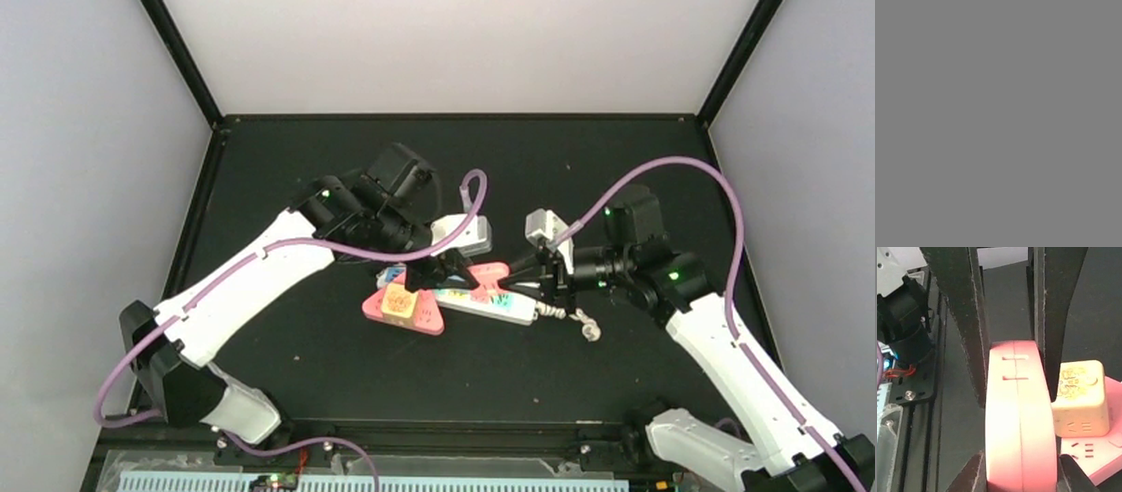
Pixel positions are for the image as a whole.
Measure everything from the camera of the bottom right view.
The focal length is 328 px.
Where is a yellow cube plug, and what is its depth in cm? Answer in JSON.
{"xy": [1082, 399], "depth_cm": 30.0}
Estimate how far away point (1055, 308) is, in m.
0.109
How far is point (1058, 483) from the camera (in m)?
0.079
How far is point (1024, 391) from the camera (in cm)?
9.0
